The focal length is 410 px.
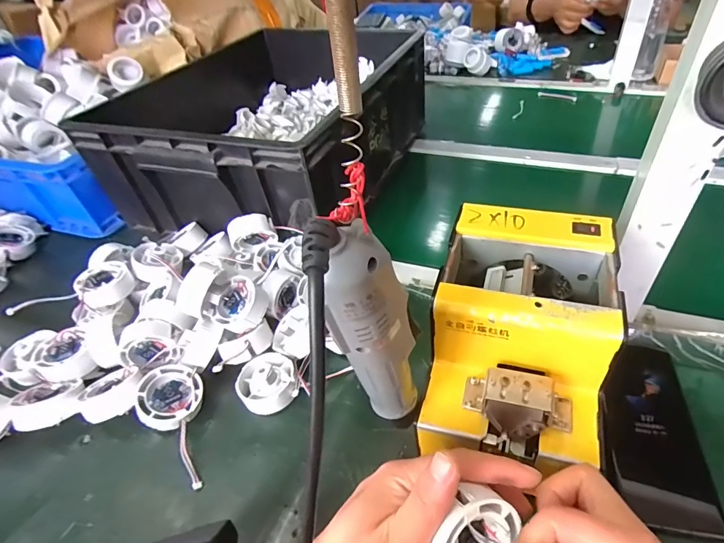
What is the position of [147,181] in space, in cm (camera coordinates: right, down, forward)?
(-27.6, -11.8, 57.4)

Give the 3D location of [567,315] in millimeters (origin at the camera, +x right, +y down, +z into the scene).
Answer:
(135, 29, 255)

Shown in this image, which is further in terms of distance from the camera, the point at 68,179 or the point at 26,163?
the point at 26,163

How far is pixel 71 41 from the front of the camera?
84.1cm

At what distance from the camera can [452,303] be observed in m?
0.276

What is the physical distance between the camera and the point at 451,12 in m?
1.869

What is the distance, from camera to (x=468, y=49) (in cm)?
96.5

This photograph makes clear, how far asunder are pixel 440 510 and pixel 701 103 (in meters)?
0.281

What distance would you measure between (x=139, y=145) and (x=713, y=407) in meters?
0.654

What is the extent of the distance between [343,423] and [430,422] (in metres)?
0.128

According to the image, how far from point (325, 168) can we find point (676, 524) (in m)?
0.461

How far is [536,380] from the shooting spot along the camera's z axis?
0.270 meters

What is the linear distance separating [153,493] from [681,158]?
495 mm

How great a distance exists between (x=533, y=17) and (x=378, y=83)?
99.3cm

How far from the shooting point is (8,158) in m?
0.698

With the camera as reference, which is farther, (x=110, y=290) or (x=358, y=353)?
(x=110, y=290)

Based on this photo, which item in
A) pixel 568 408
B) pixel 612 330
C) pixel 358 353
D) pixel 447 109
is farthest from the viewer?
pixel 447 109

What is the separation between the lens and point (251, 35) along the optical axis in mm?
829

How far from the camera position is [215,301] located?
1.413ft

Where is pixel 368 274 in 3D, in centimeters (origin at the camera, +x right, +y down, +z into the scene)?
(0.4, 0.1, 17.3)

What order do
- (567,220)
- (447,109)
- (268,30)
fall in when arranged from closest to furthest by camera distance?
(567,220) → (268,30) → (447,109)

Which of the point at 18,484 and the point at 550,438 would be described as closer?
the point at 550,438

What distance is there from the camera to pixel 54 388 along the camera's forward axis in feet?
1.405
